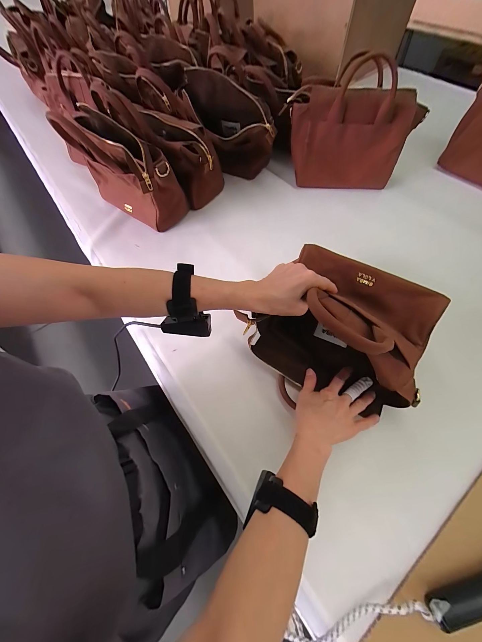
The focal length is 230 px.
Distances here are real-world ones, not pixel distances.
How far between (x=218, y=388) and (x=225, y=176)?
2.133 feet

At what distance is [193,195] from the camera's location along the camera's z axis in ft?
2.089

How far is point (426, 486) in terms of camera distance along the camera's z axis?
1.144ft

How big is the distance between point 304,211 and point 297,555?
68.0 cm

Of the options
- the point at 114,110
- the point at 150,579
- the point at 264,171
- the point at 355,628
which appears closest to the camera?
the point at 150,579

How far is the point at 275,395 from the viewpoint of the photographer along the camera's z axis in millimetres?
405

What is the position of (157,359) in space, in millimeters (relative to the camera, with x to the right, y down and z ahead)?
(-165, 75, 456)

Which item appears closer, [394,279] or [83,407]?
[83,407]

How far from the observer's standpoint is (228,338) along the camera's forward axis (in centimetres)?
44.4

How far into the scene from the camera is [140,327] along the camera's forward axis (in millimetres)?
475

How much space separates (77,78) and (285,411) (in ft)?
3.221

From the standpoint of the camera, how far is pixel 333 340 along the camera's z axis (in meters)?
0.426

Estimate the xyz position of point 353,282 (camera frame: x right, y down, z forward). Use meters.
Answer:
(0.188, -0.064, 0.389)

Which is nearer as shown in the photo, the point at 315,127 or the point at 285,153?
the point at 315,127

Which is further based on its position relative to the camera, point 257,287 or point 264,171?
point 264,171

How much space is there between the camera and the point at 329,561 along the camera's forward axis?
323 millimetres

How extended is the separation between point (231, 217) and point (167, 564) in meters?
0.666

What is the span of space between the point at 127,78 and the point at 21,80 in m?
0.794

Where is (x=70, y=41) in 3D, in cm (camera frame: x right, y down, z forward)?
(-50.9, -83.5, 69.5)

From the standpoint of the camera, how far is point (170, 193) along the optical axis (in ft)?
1.740

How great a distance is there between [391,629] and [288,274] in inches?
18.68

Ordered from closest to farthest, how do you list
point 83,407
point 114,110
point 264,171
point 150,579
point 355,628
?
point 83,407, point 150,579, point 355,628, point 114,110, point 264,171

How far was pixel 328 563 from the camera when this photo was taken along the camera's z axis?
32.2 centimetres
